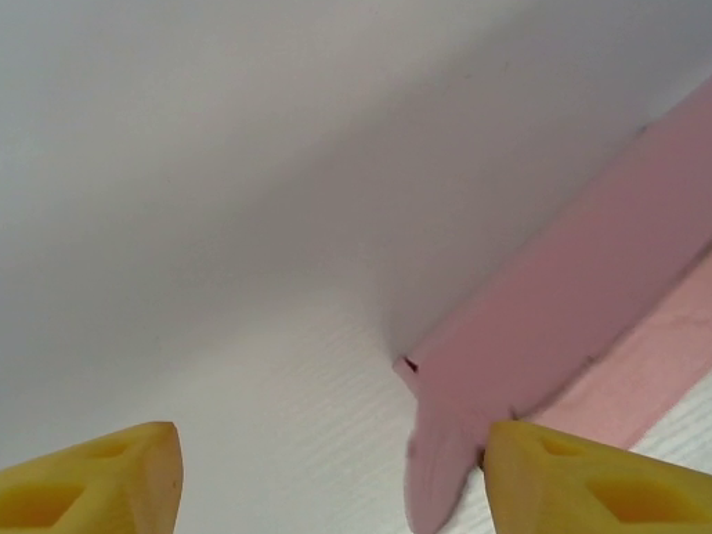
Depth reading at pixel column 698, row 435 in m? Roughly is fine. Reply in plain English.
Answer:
Close to 0.23m.
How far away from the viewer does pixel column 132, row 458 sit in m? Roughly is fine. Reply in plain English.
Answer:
Somewhere near 0.08m.
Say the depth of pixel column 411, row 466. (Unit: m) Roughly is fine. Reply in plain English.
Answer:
Pixel column 411, row 466 sits about 0.23m away.
